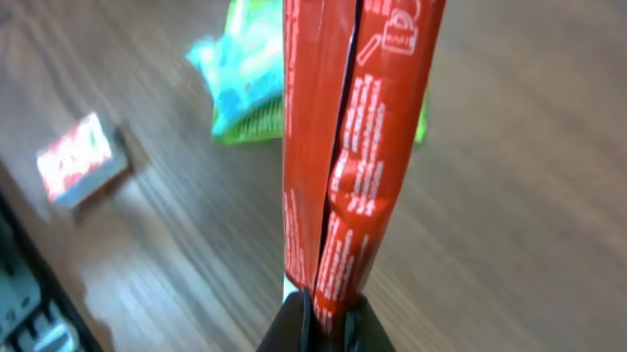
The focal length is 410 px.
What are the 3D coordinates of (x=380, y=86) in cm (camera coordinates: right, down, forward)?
(1.1, -1.4, 6.3)

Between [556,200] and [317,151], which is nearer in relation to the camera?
[317,151]

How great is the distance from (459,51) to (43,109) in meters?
0.421

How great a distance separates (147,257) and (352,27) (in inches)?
14.23

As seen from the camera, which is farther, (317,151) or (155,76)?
(155,76)

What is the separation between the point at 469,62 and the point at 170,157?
0.279 m

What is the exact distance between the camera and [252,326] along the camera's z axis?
33.9 cm

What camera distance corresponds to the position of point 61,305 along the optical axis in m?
0.373

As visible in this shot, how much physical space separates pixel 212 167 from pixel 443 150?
20.2 centimetres

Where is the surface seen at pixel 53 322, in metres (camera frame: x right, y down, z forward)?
(-0.224, 0.126, 0.365)

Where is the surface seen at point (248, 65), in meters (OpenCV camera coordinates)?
(-0.054, -0.094, 0.347)

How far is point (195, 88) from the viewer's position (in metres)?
0.395

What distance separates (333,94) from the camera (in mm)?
67

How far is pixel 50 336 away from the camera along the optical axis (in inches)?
14.11

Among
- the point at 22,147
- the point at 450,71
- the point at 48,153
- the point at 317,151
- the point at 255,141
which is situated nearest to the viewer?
the point at 317,151

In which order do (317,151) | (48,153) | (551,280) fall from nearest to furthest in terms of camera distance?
(317,151) → (551,280) → (48,153)

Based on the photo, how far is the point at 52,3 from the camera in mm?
465

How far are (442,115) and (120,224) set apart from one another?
305 mm

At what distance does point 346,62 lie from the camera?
0.064 meters

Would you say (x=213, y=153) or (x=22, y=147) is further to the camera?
(x=22, y=147)

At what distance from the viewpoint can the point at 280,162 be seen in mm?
359

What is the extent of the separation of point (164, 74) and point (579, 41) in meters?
0.372

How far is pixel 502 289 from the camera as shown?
297mm
